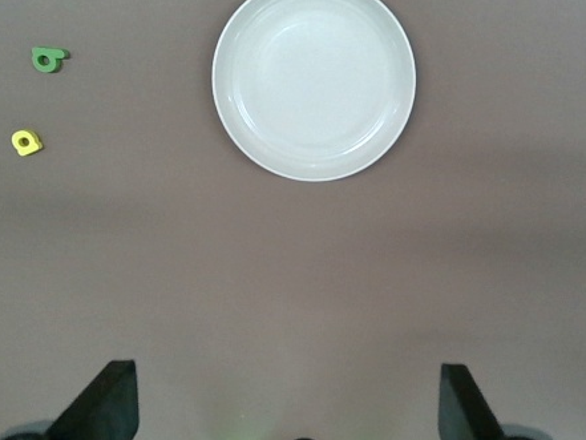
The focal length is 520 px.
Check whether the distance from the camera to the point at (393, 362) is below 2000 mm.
yes
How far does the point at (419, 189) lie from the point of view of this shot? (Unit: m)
Close to 0.552 m.
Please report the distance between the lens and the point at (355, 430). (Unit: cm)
Estimated at 68.1 cm.
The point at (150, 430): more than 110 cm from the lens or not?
no
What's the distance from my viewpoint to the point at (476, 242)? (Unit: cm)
Around 57.0 cm.
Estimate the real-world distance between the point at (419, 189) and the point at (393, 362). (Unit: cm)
Looks like 22.5 cm.
